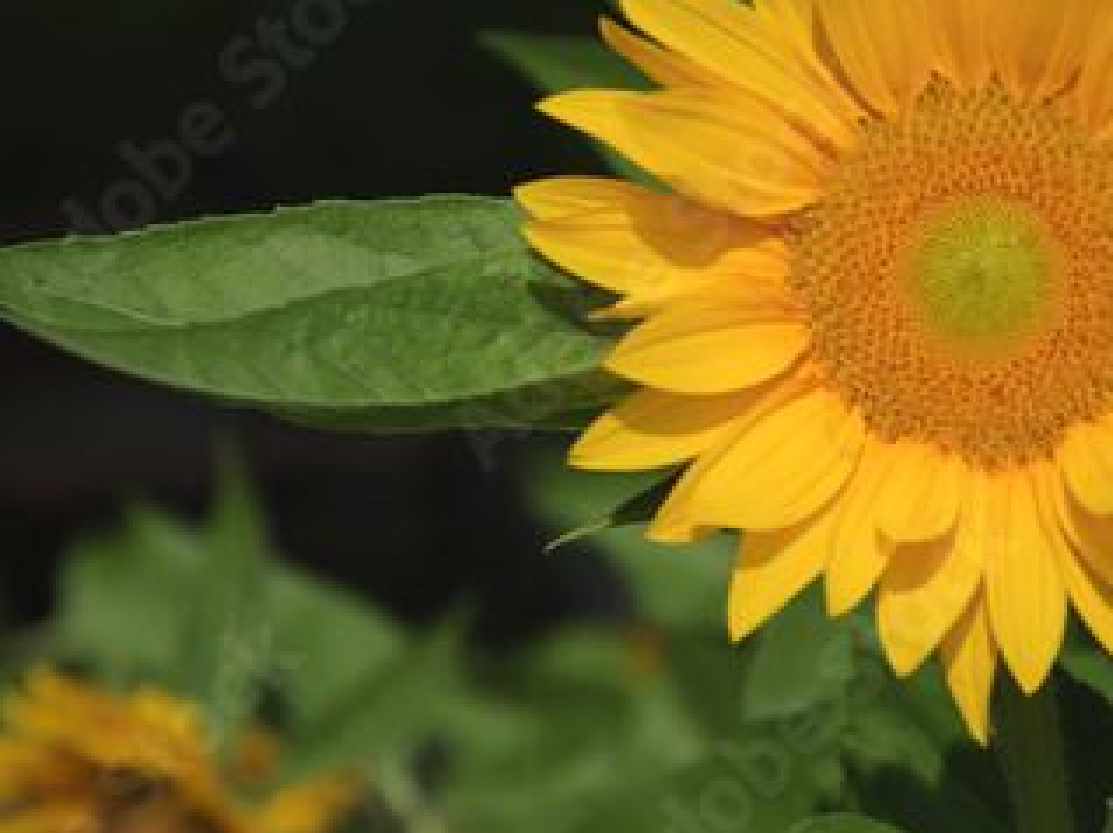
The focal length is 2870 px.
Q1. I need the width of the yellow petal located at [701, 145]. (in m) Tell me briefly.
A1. Something like 0.017 m.

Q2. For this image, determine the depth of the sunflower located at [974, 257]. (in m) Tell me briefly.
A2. Roughly 0.489 m.

